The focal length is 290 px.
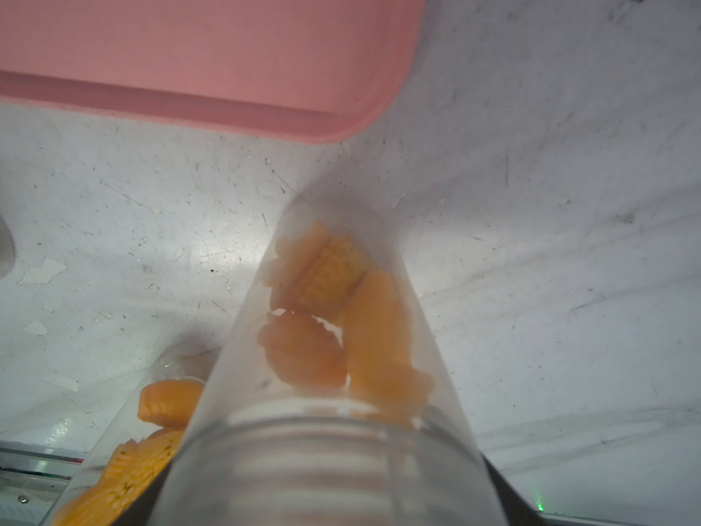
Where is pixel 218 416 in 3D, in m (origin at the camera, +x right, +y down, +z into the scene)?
(-0.035, 0.038, 0.076)

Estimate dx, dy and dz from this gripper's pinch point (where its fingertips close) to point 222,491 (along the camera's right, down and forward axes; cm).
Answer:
(-1.8, -0.5, -3.7)

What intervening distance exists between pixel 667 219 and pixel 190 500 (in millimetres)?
206

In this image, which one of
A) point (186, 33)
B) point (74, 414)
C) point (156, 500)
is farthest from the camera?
point (74, 414)

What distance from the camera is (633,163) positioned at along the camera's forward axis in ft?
0.444

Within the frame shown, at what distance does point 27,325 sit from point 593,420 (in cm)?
37.0

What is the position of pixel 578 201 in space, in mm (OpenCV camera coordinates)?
(102, -26, 143)

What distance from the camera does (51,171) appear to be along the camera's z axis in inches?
5.21

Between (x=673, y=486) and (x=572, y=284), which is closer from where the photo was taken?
(x=572, y=284)

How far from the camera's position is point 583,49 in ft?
0.384

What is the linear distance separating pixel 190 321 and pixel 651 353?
263 millimetres

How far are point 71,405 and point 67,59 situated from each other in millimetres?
228

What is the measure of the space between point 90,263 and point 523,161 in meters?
0.227

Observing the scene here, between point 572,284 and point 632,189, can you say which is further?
point 572,284

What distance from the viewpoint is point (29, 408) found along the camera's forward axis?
0.694ft

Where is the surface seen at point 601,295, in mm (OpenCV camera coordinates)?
(127, 15, 164)

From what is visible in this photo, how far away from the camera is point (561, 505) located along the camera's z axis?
0.245 m

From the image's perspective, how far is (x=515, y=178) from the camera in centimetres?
13.8

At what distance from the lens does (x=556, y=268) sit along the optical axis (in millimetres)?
157

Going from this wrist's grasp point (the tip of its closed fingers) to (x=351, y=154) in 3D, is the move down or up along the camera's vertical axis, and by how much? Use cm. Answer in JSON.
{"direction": "up", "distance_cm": 9.4}

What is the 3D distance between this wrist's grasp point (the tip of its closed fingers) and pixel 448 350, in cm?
10.7

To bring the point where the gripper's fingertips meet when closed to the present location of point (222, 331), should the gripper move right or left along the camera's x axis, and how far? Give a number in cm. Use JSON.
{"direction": "left", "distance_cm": 7.1}

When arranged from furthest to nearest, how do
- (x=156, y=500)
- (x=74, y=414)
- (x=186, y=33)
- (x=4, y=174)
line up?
(x=74, y=414) > (x=4, y=174) > (x=186, y=33) > (x=156, y=500)

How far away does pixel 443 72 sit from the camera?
119mm

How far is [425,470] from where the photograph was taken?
0.068 meters

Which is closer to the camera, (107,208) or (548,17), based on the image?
(548,17)

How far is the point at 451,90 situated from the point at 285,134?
69 mm
